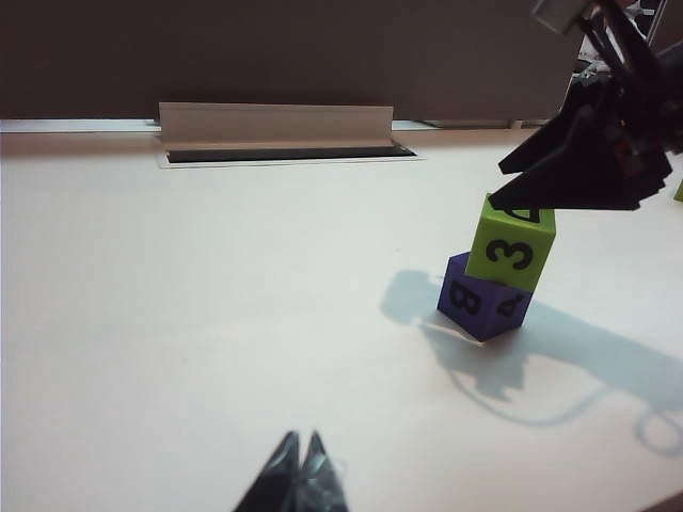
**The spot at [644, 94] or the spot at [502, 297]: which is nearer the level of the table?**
spot at [502, 297]

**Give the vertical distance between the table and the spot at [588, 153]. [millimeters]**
159

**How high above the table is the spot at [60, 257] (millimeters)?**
0

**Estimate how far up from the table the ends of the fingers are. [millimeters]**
153

